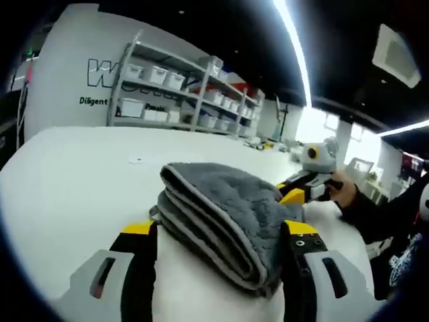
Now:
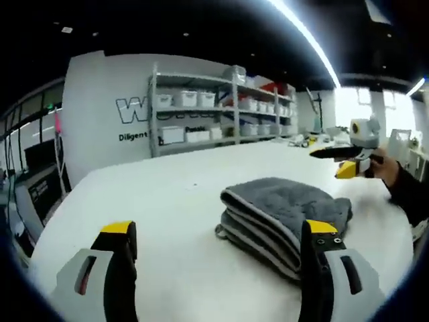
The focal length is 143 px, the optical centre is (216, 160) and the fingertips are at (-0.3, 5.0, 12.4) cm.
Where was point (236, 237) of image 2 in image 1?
[172, 223]
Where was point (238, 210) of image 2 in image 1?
[178, 192]
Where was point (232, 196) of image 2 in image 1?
[174, 174]
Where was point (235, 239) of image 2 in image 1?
[170, 226]
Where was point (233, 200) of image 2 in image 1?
[174, 179]
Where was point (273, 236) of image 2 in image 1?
[217, 230]
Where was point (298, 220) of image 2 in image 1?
[248, 217]
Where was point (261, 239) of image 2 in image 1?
[202, 231]
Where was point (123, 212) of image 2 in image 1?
[62, 177]
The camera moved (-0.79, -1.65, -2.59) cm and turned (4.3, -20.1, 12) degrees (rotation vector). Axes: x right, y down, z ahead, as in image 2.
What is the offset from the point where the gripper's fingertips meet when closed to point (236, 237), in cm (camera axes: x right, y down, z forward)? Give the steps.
Same point in image 1: (172, 223)
Lens distortion: too large to triangulate
Depth: about 18.4 cm
Right of the camera: about 2.9 cm
Down from the camera: about 11.1 cm
From the fingertips = (right, down, depth) - fingertips = (2.9, 11.1, 18.4) - (-0.3, 5.0, 12.4) = (3.2, 6.1, 6.0) cm
Between the fingers? no
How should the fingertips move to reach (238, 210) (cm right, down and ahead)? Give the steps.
Same point in image 1: (178, 192)
Lens distortion: small
Without the rotation = (178, 192) rotated by (-4.3, 20.1, -12) degrees = (237, 205)
Disparity in y = 205 - 210 = -5 px, too small to triangulate
Depth: about 18.5 cm
Right of the camera: about 2.9 cm
Down from the camera: about 6.9 cm
From the fingertips = (right, down, depth) - fingertips = (2.9, 6.9, 18.5) - (-0.3, 5.0, 12.4) = (3.2, 1.9, 6.1) cm
Between the fingers? no
